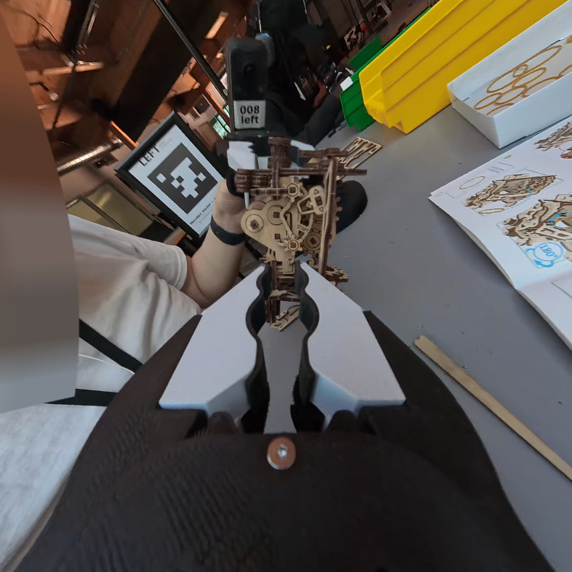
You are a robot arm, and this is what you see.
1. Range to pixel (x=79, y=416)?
Pixel (x=79, y=416) sits about 0.244 m away.
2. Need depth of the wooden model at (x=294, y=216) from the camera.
0.133 m.
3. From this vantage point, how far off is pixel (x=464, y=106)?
Looks like 0.284 m.
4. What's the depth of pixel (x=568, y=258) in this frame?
Roughly 0.133 m.
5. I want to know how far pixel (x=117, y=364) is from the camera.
The camera is 0.282 m from pixel (x=117, y=364).
